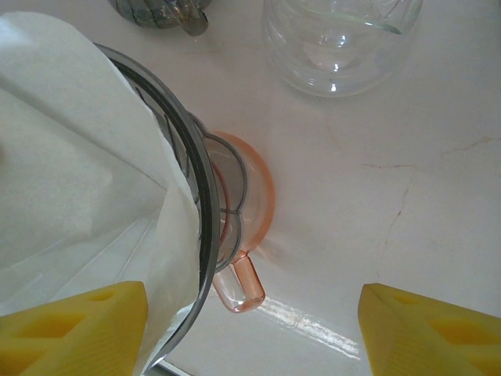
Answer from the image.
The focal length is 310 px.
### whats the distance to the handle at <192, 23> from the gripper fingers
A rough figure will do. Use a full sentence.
The handle at <192, 23> is located 18 cm from the end effector's fingertips.

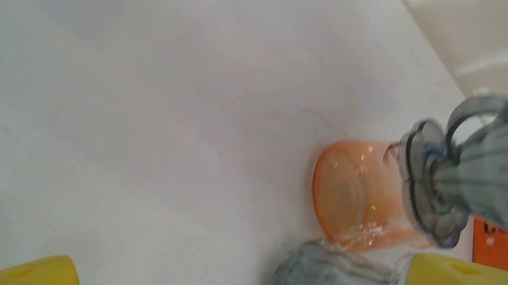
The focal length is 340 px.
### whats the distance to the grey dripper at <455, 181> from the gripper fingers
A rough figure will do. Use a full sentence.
The grey dripper at <455, 181> is located 19 cm from the end effector's fingertips.

